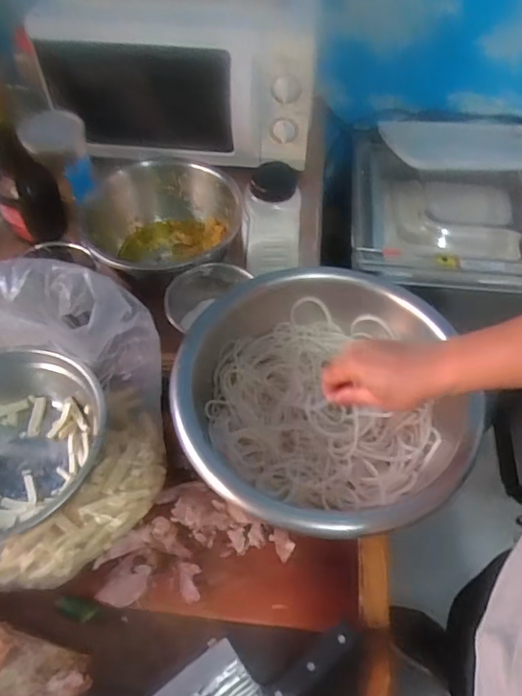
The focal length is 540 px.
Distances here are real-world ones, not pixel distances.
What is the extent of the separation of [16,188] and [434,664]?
49.63 inches

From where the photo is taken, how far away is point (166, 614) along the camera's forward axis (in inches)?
23.23

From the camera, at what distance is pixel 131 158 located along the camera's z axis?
3.370ft

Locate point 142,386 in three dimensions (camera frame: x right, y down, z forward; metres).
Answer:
(-0.146, 0.048, 0.664)

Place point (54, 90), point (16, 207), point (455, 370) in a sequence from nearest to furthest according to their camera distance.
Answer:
point (455, 370)
point (16, 207)
point (54, 90)

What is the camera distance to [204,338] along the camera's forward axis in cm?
69.6

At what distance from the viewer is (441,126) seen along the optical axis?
4.378ft

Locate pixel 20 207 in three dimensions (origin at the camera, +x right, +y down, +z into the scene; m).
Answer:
(-0.380, -0.222, 0.851)

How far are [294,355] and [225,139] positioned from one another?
1.884 ft

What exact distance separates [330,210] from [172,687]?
1.510 metres

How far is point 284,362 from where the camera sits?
0.723 m

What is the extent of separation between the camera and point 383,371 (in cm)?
53.6

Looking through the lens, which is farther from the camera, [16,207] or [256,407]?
[16,207]

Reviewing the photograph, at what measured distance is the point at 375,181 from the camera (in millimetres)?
1317

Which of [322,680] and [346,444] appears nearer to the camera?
[322,680]

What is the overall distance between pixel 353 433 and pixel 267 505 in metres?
0.187

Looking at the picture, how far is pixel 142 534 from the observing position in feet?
2.046

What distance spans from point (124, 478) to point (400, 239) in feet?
2.634

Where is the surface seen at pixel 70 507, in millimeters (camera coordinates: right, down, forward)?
(-210, 176, 594)

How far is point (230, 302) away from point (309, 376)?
14.5 cm

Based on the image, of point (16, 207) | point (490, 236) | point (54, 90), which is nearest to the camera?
point (16, 207)

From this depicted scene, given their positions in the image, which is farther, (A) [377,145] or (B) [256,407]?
(A) [377,145]

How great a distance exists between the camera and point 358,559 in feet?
2.021
